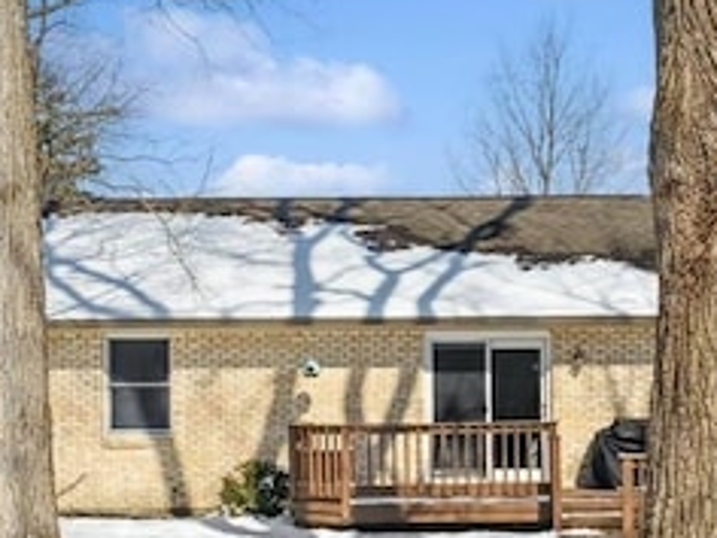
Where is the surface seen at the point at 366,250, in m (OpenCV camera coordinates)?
(0.11, -0.25, 19.67)

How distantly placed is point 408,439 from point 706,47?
8849 mm

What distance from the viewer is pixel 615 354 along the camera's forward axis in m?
17.3

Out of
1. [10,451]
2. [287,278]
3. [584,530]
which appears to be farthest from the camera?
[287,278]

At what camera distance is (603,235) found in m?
20.2

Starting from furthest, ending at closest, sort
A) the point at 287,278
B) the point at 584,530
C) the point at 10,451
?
the point at 287,278 → the point at 584,530 → the point at 10,451

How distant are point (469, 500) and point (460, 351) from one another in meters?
2.67

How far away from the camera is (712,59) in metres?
8.13

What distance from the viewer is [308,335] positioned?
17507 mm

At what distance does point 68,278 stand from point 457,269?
17.0 feet

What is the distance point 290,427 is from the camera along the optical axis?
54.4ft

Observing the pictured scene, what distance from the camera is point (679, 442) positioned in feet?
26.3

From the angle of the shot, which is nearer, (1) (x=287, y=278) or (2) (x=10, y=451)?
(2) (x=10, y=451)

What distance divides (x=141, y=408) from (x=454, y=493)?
178 inches

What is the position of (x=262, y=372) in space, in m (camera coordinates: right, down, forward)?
(-1.20, 1.31, 17.59)

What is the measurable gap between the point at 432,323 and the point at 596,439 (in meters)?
2.50

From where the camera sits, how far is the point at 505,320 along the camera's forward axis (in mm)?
16757

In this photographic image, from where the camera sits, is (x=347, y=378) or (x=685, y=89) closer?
(x=685, y=89)

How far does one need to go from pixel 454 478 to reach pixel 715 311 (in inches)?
318

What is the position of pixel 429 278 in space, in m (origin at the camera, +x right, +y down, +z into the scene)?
(0.94, 0.13, 18.17)

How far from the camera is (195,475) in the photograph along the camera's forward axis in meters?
17.5

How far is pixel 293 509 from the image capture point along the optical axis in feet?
53.4

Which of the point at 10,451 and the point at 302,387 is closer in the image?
the point at 10,451
